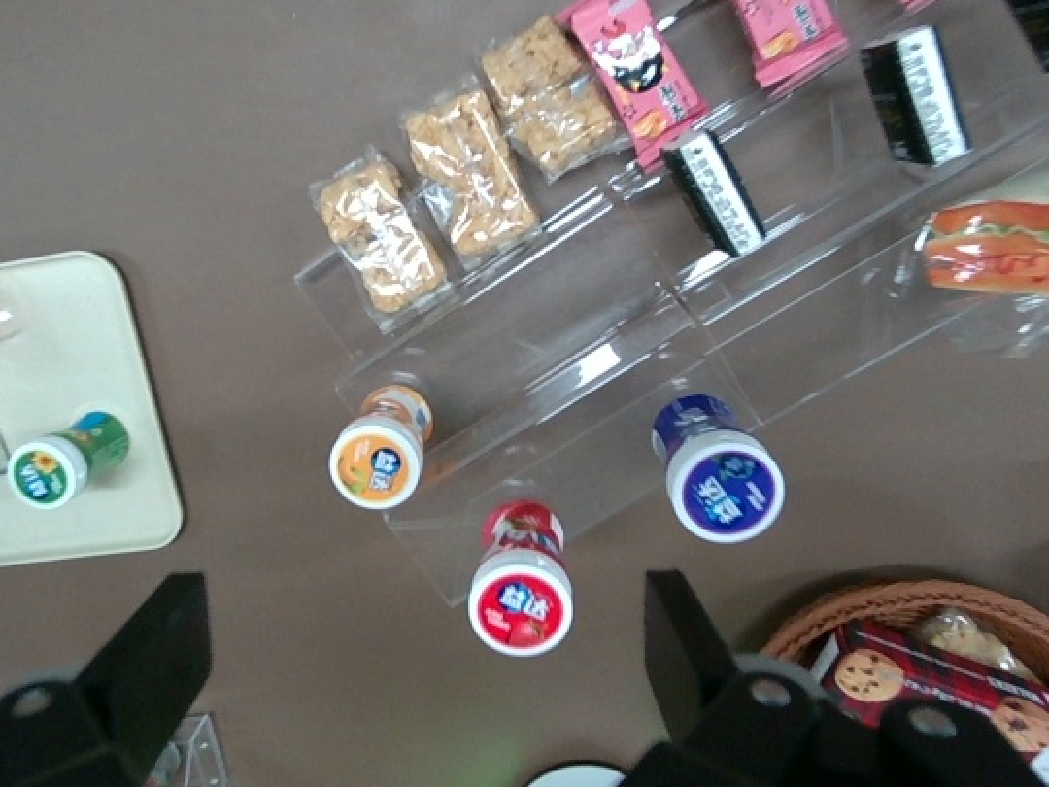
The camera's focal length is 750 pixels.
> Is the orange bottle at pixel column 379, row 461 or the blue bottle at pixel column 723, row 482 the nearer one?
Comparing the orange bottle at pixel column 379, row 461 and the blue bottle at pixel column 723, row 482, the smaller distance from the camera belongs to the blue bottle.
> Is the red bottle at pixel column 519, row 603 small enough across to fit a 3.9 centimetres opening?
No.
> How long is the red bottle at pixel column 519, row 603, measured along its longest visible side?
The physical length of the red bottle at pixel column 519, row 603 comes to roughly 9.0 centimetres.
